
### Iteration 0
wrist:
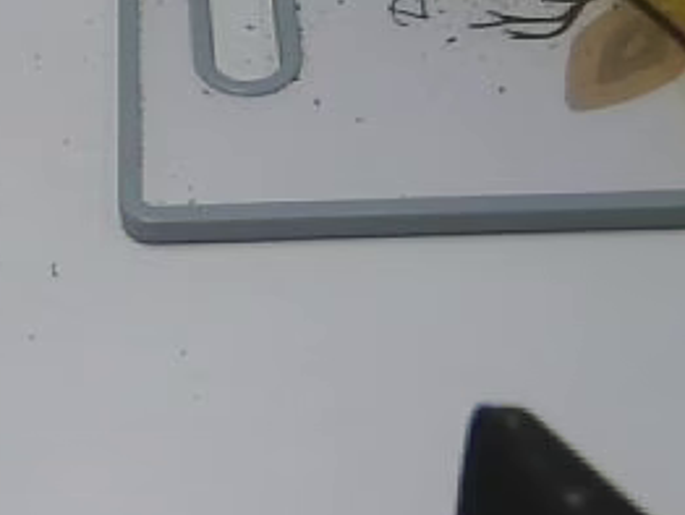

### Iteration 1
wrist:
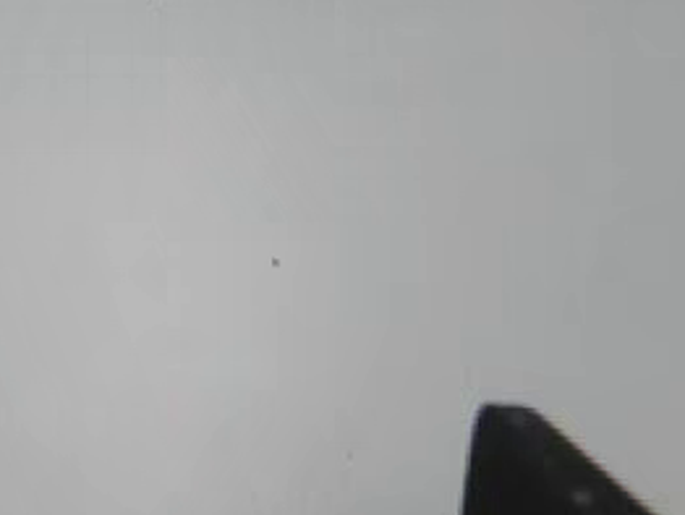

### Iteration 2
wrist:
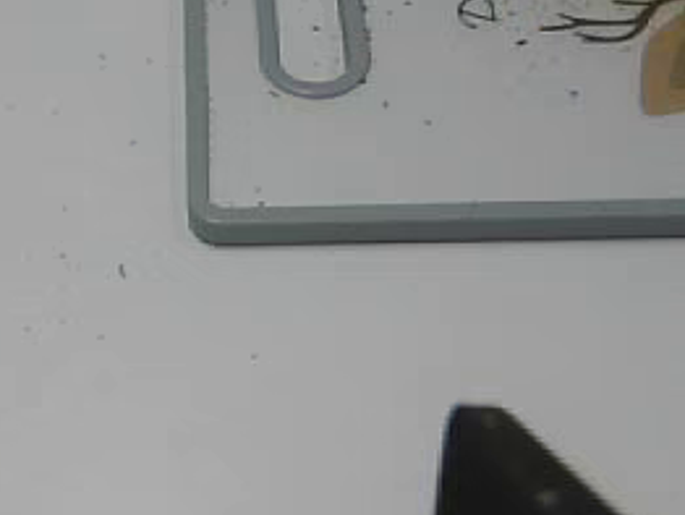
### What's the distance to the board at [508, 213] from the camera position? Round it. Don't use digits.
Forty-three centimetres

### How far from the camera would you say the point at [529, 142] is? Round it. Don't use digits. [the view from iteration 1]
Thirty-eight centimetres

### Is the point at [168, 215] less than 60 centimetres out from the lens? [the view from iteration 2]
Yes

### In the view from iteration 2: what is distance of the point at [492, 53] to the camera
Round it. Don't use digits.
Forty-seven centimetres

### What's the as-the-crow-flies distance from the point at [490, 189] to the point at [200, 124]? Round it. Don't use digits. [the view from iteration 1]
Nine centimetres

